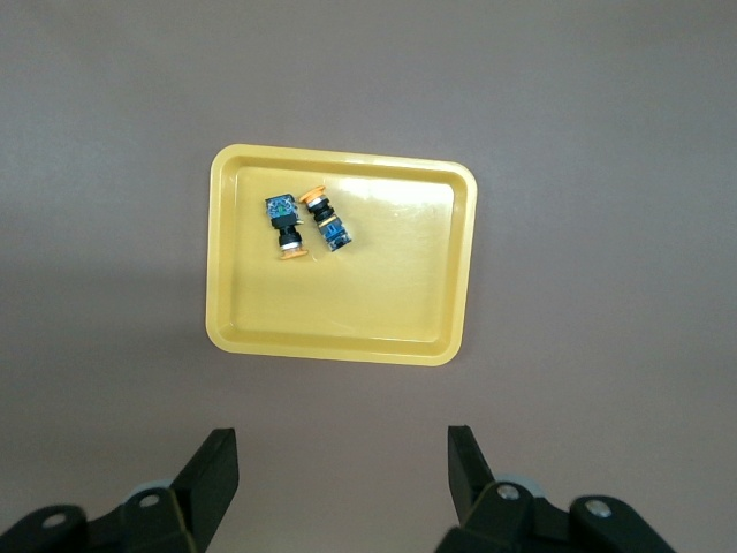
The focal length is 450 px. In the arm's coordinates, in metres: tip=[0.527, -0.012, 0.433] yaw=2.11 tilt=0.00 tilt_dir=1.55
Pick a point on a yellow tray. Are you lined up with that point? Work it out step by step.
Yellow tray: pixel (382, 300)
Going straight down, the gripper lands at: (359, 284)
Offset right in the picture ≈ 0.032 m
Offset up in the picture ≈ -0.021 m
Picture right, in the arm's axes = (cos(yaw), sin(yaw)) = (cos(2.11), sin(2.11)) = (-0.513, 0.858)
Picture up, in the arm's axes = (-sin(yaw), cos(yaw)) = (-0.858, -0.513)
Move = offset right * picture right + offset up * picture up = 0.032 * (-0.513, 0.858) + (-0.021) * (-0.858, -0.513) = (0.002, 0.038) m
Goal = tip + move = (0.527, -0.012) + (0.002, 0.038) = (0.529, 0.026) m
Distance to move = sqrt(0.002^2 + 0.038^2) = 0.038 m
Lined up (within 0.02 m)? 0.038 >= 0.02, so no
